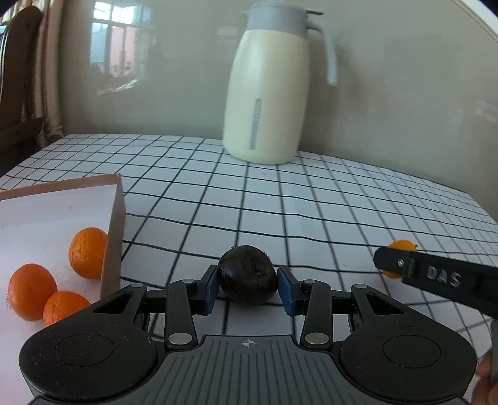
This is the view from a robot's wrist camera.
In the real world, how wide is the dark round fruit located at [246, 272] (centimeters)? 3.5
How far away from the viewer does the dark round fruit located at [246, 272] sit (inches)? 5.3
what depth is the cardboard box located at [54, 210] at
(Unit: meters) 0.182
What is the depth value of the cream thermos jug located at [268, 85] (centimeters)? 30.0
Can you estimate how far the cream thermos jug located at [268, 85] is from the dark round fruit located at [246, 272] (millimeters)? 278
